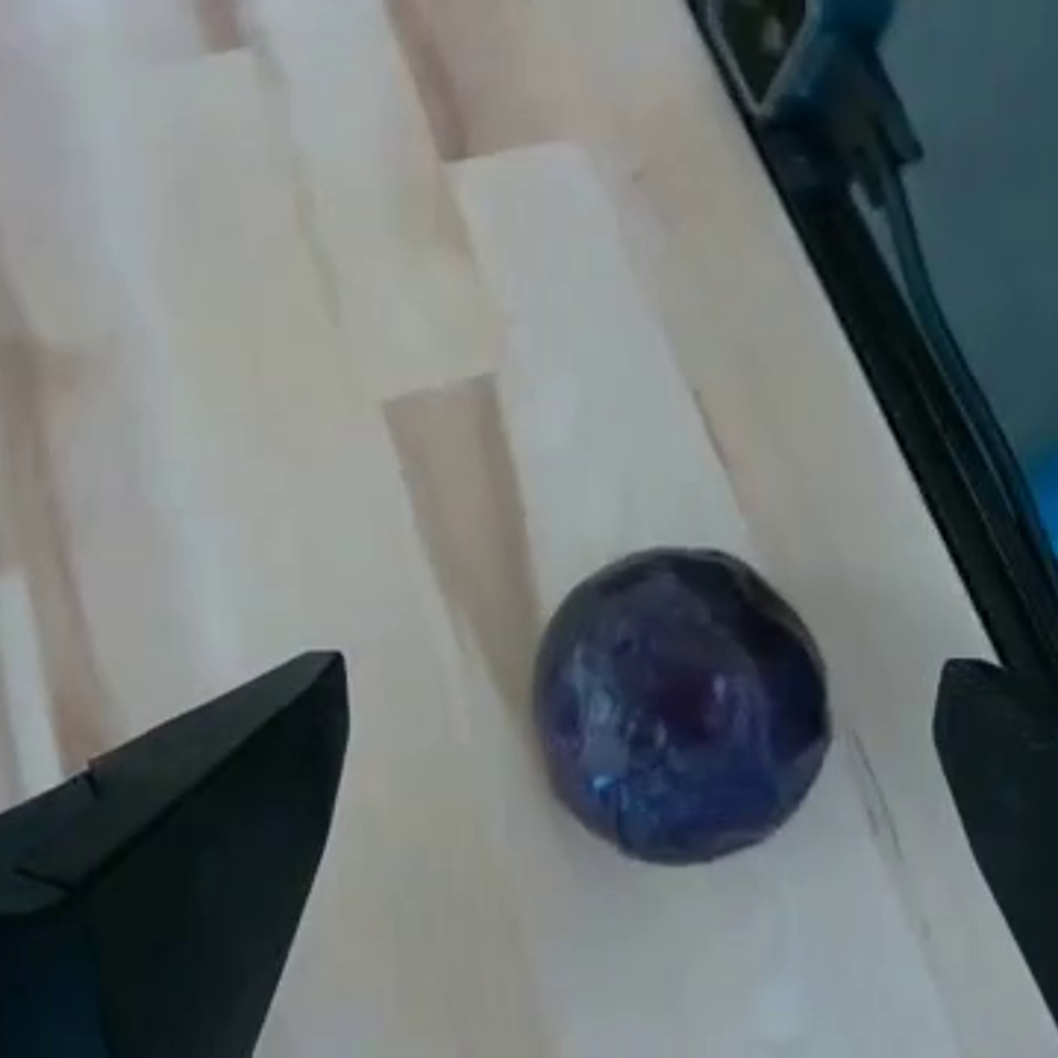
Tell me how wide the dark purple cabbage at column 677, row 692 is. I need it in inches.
2.2 in
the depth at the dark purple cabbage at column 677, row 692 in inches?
7.1 in
